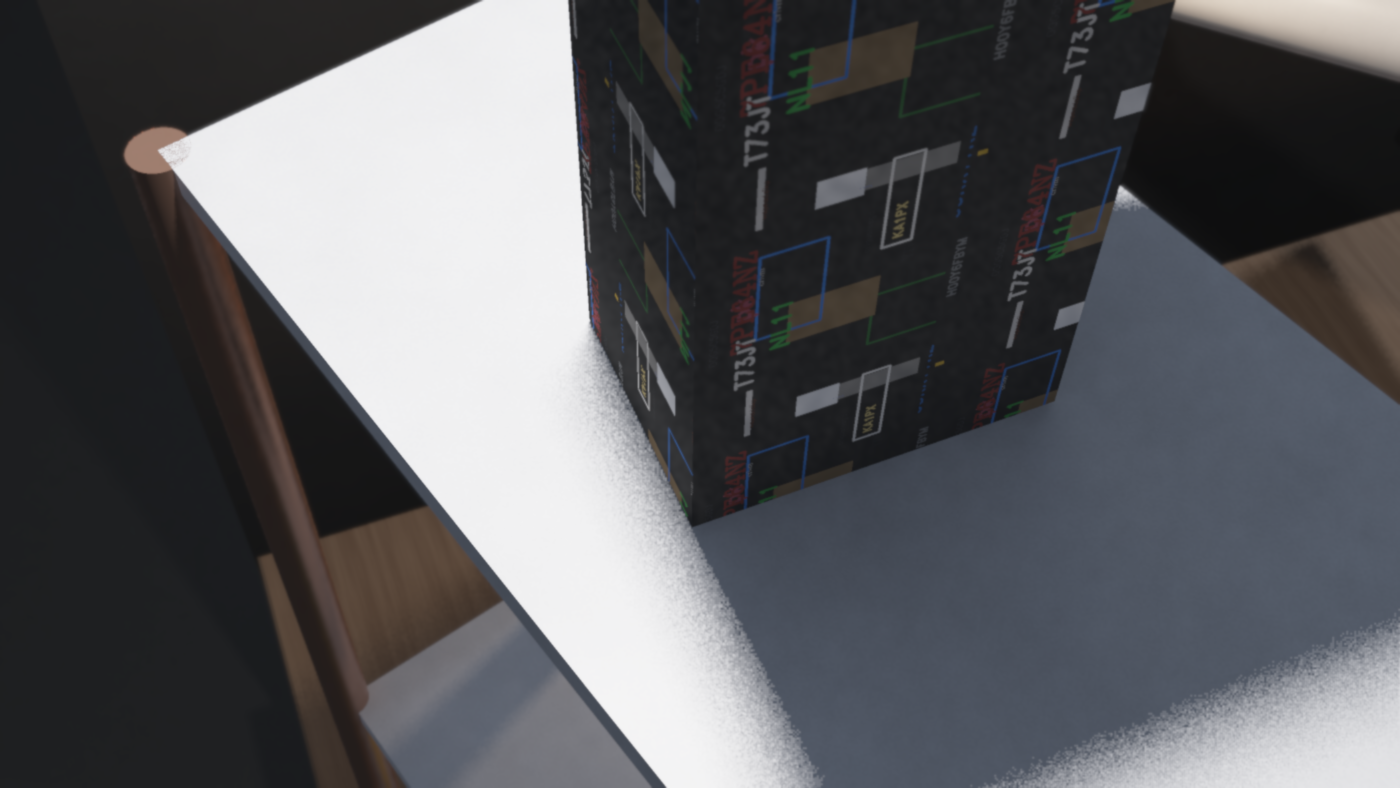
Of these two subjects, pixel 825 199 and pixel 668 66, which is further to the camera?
pixel 825 199

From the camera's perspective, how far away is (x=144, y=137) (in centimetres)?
40.9

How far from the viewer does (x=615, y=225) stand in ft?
1.052

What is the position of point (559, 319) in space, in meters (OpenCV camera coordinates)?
(-0.032, -0.017, 0.374)

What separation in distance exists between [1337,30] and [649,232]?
0.438 meters

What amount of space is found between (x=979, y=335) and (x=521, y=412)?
10.1cm

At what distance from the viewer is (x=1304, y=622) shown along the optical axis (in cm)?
32.8

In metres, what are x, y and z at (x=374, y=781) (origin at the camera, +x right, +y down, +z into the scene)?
(-0.136, 0.162, 0.684)

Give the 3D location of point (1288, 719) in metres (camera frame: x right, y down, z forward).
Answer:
(0.113, 0.063, 0.315)

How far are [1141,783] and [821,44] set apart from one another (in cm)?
15.4

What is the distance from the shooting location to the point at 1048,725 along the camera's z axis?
314 millimetres

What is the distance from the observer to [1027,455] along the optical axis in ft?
1.157

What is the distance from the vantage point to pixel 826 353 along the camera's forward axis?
31.1 centimetres

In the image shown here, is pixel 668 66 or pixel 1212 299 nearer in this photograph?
pixel 668 66

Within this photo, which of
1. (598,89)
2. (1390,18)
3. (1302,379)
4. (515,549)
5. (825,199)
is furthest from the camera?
(1390,18)

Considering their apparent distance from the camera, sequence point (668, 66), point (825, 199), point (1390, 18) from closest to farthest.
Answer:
point (668, 66)
point (825, 199)
point (1390, 18)

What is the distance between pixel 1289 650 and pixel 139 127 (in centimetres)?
69.7

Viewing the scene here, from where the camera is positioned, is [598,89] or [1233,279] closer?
[598,89]

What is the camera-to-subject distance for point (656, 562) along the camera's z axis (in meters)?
0.335

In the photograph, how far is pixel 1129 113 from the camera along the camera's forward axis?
29.1cm

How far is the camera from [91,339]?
1.915m

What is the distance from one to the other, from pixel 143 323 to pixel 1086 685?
1775mm

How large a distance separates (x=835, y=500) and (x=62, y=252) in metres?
1.849
